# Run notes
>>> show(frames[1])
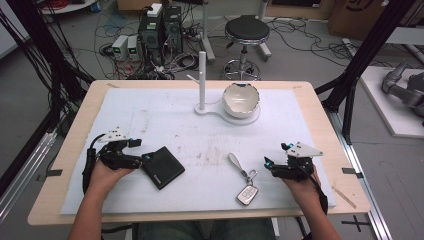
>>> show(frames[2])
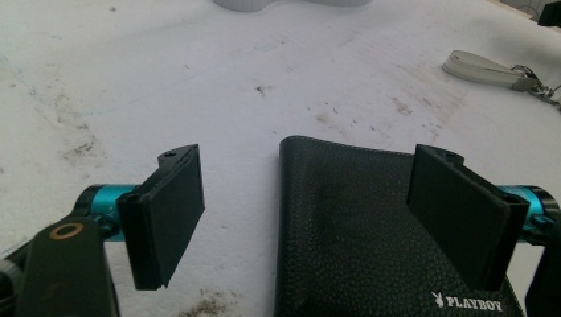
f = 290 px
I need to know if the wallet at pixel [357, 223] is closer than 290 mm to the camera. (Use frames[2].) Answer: Yep
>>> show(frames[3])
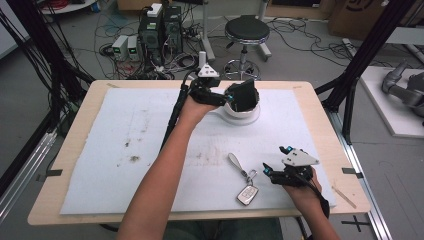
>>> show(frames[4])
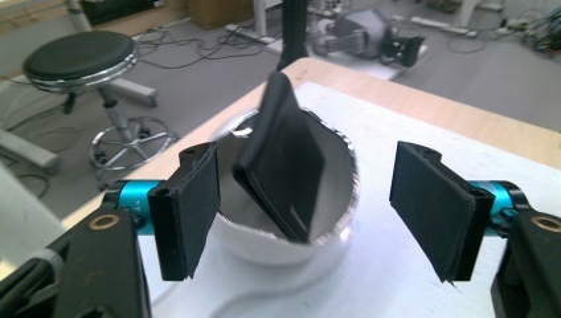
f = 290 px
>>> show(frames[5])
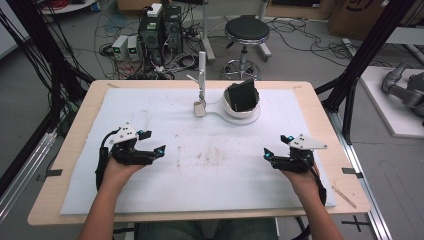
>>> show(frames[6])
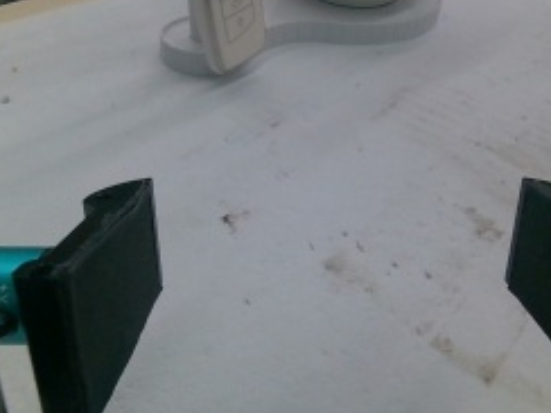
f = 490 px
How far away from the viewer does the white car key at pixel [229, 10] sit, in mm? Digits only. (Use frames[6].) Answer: 283
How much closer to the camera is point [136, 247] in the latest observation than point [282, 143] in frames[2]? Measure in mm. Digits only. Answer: 90
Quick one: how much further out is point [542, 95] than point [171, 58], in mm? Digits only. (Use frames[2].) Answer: 70
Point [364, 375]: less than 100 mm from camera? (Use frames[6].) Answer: Nope
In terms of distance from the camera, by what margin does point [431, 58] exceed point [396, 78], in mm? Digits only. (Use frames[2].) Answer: 42
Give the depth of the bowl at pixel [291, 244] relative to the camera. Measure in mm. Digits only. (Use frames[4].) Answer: 196
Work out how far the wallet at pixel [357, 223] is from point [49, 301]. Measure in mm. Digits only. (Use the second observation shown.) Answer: 122
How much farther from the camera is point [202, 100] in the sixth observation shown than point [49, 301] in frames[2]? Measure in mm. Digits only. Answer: 243
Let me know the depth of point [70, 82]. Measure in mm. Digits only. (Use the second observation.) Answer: 185
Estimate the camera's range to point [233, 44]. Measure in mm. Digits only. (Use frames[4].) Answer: 2140
